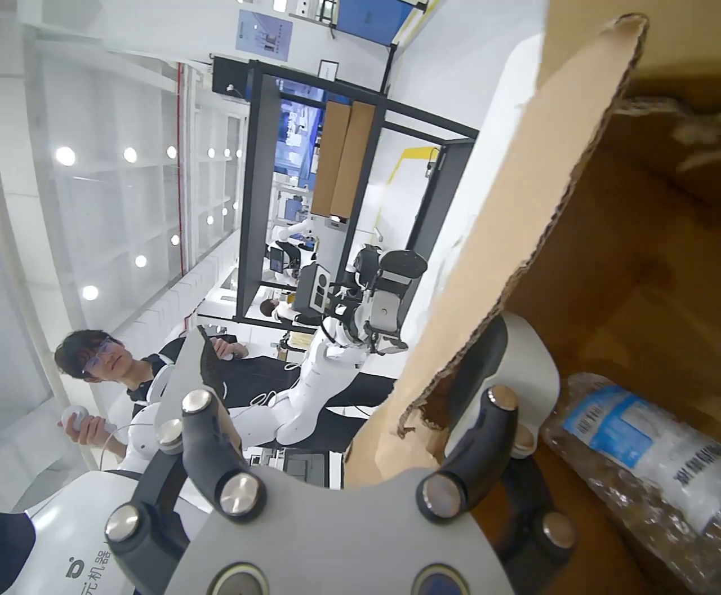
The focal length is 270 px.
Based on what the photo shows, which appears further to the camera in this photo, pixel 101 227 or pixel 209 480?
pixel 101 227

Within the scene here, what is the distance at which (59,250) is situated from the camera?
3153mm

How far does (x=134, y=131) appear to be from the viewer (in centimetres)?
391.9

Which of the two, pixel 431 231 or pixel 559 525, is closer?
pixel 559 525

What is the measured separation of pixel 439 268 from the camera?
559mm

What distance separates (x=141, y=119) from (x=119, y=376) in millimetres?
4896

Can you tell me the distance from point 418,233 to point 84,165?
14.844 feet

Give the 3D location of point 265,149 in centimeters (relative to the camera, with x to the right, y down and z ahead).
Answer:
(-25.7, -41.9, 78.1)

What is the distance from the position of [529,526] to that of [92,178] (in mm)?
5055

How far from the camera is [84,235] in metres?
3.464

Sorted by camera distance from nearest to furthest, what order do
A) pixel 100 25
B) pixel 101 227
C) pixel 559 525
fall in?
pixel 559 525, pixel 100 25, pixel 101 227

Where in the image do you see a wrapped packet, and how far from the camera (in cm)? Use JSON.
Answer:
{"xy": [632, 445], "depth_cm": 14.8}

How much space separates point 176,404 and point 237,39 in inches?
164.46

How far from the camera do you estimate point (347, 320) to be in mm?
418

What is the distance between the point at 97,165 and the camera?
347.0 centimetres

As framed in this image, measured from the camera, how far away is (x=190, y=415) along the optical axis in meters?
0.076

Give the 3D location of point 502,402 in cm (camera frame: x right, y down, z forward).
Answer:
(4.1, 2.9, 7.5)

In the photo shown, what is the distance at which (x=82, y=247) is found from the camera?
11.380 feet
